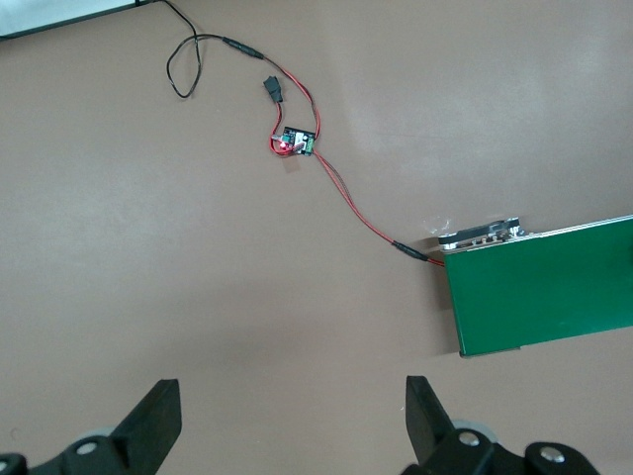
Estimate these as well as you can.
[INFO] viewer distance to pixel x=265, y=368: 637 mm
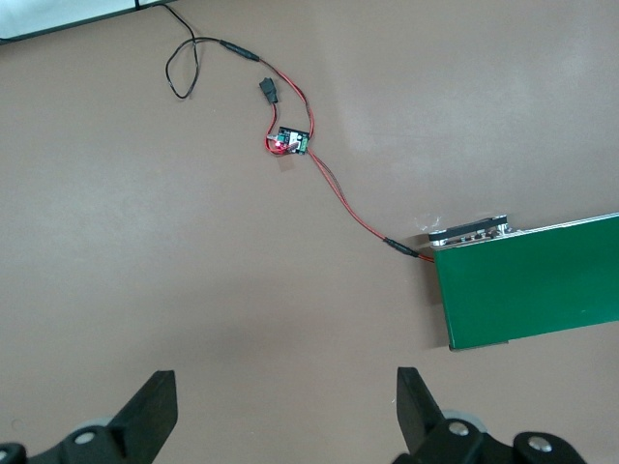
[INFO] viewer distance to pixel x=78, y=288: 649 mm
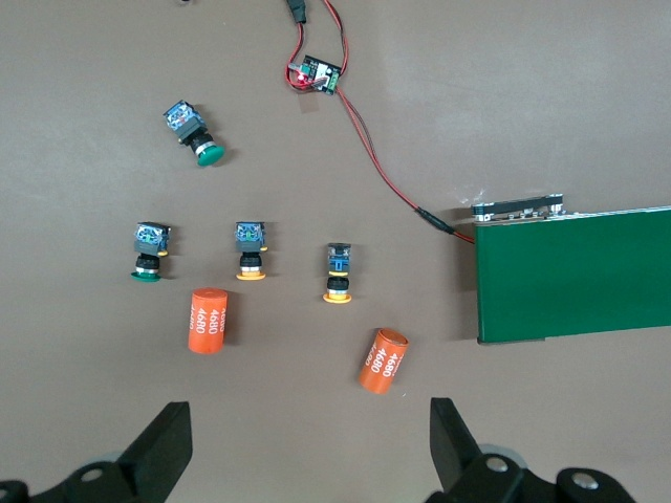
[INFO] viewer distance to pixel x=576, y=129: 529 mm
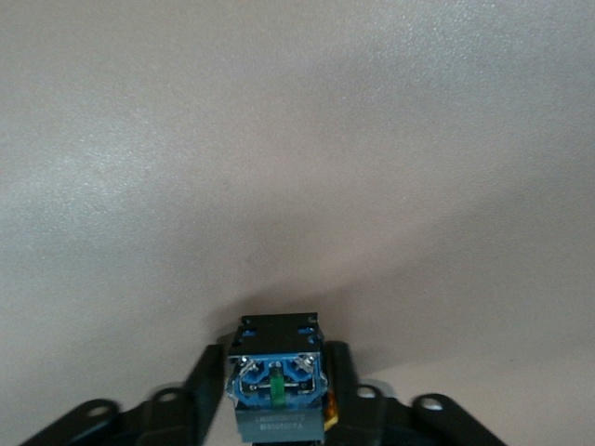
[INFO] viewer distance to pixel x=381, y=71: 127 mm
